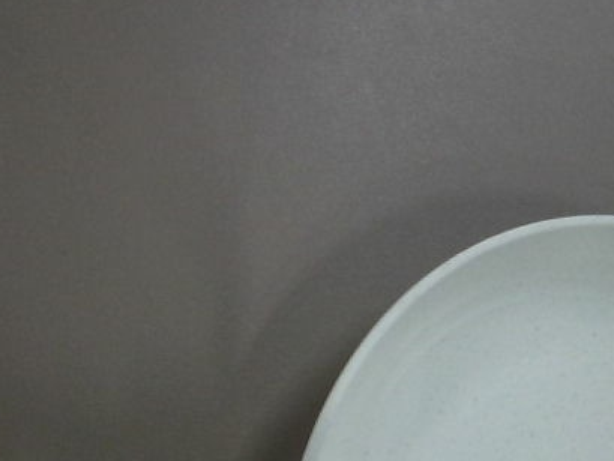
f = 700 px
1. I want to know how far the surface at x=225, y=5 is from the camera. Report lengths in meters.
Approximately 0.216 meters.
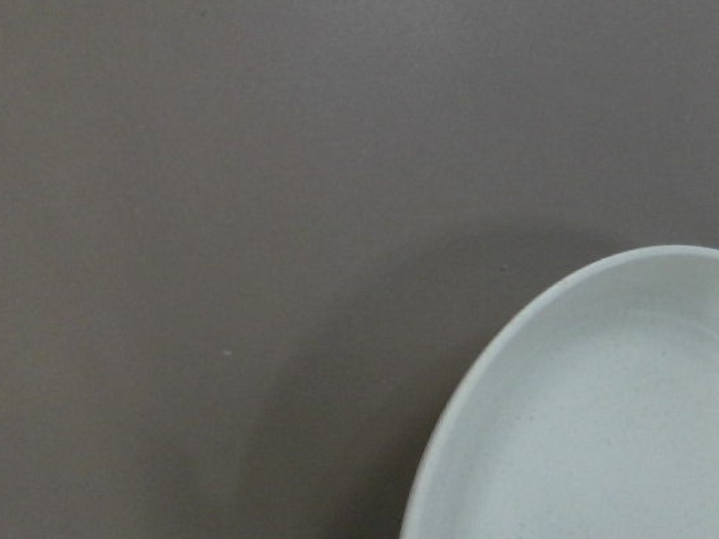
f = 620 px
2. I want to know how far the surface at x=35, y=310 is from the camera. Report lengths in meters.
Approximately 0.158 meters.
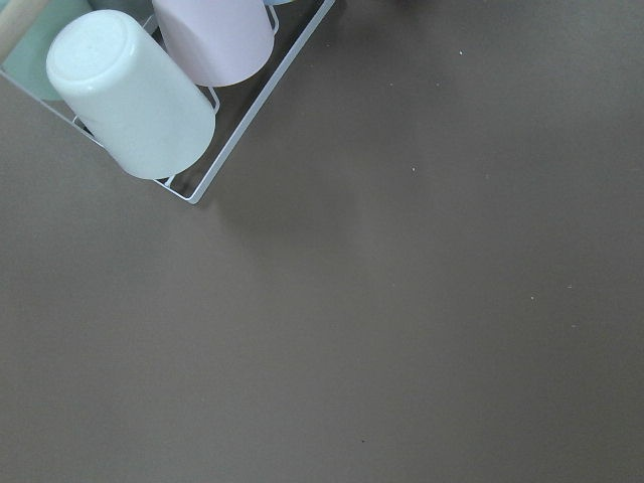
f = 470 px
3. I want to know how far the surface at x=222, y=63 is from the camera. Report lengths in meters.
Approximately 0.305 meters.
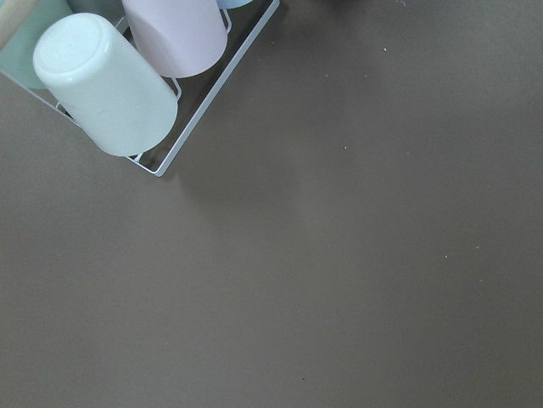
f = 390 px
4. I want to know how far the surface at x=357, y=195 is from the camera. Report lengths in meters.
Approximately 0.380 meters.
